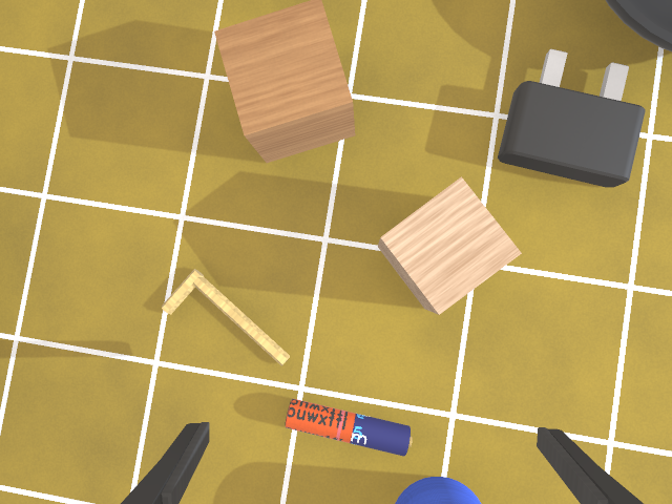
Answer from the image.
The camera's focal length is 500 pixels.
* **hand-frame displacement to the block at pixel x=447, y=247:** 2 centimeters right, 4 centimeters up and 4 centimeters forward
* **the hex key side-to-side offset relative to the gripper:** 5 centimeters left
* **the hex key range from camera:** 19 centimeters
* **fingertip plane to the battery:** 5 centimeters
